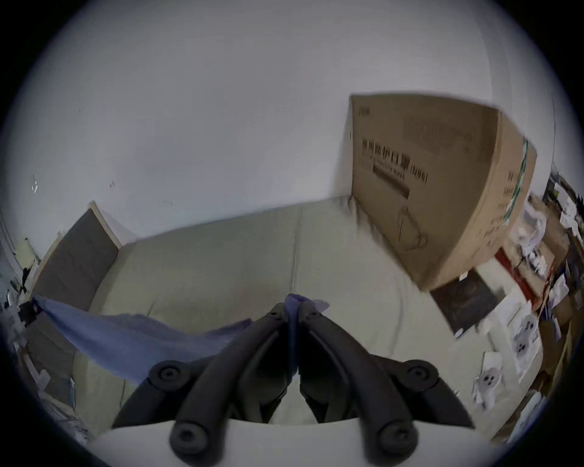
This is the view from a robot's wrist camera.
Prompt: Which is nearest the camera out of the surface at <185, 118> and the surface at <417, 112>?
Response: the surface at <417, 112>

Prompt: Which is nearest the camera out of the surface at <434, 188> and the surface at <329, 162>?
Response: the surface at <434, 188>

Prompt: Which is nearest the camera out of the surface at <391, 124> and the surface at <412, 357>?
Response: the surface at <412, 357>

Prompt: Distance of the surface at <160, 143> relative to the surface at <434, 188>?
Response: 98.4 cm

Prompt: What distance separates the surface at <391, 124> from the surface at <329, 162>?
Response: 36.2 cm

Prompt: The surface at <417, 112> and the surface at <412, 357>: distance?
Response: 57.6 cm

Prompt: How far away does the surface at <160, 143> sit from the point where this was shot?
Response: 54.4 cm

